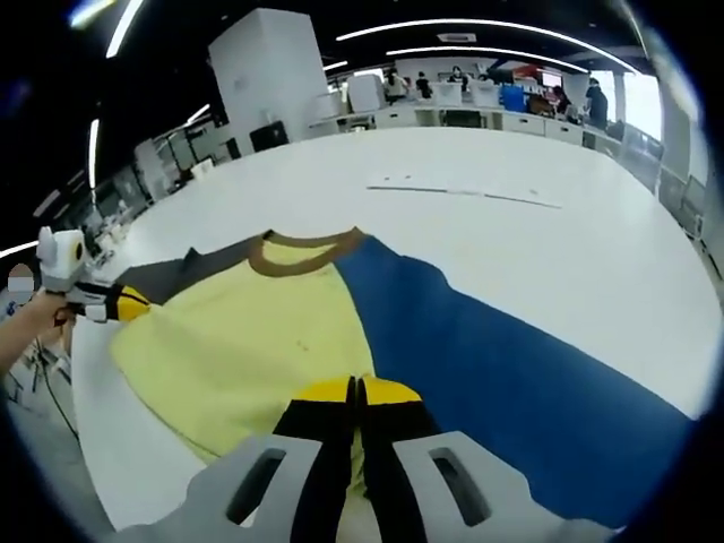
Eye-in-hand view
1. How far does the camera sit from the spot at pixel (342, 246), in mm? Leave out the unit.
237
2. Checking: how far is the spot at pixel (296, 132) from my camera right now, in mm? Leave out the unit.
2339
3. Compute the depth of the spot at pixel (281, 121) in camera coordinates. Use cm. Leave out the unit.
218.4
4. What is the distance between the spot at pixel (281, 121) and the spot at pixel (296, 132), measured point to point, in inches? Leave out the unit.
9.4
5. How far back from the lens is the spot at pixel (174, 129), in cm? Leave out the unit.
370.8
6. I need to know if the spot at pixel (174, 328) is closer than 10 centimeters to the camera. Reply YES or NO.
NO
